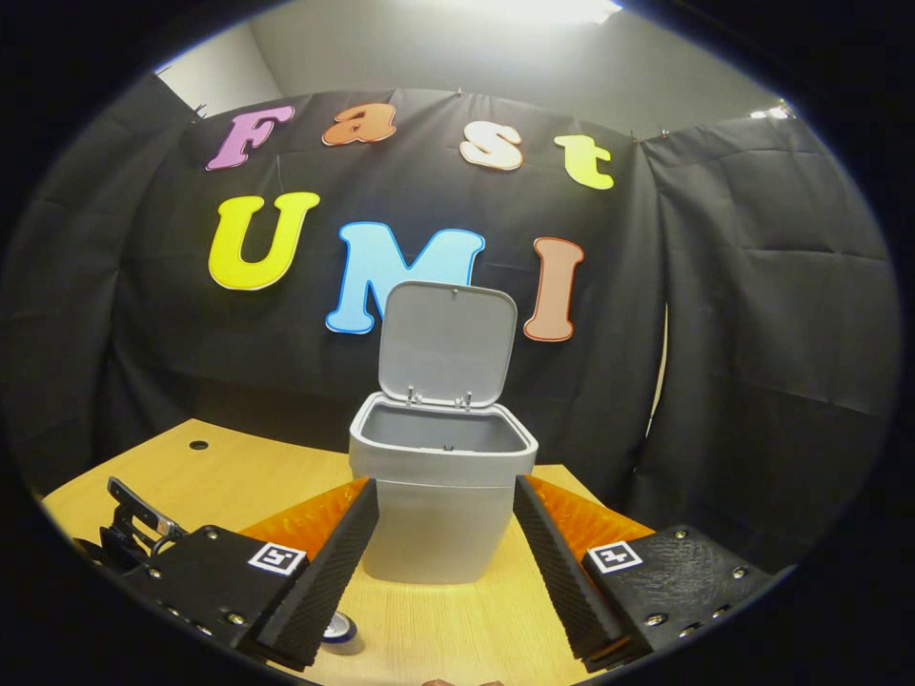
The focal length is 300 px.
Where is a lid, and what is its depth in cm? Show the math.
Location: (449, 322)
Endpoints: (381, 338), (510, 351)
Size in pixels = √((510 − 381)² + (351 − 338)²) = 130 px
Real size ≈ 19.2 cm
Distance = focal length × real size / size in pixels = 300 × 19.2 / 130 = 44.3 cm
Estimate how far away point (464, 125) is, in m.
0.653
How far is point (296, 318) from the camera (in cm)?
66.1
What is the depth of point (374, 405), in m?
0.412
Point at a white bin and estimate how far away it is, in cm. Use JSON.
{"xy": [428, 474], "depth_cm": 27.2}
